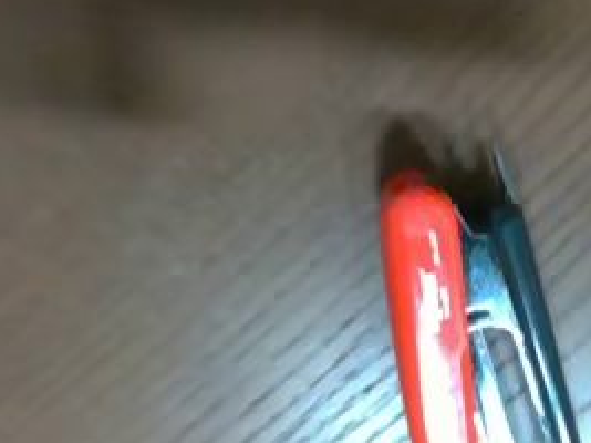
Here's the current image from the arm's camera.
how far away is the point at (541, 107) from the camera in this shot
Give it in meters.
0.158 meters
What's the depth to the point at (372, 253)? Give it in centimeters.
17.0 centimeters
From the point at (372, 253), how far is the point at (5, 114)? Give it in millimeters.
85 millimeters
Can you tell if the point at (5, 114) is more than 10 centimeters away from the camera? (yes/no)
yes
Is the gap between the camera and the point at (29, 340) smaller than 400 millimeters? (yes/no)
yes
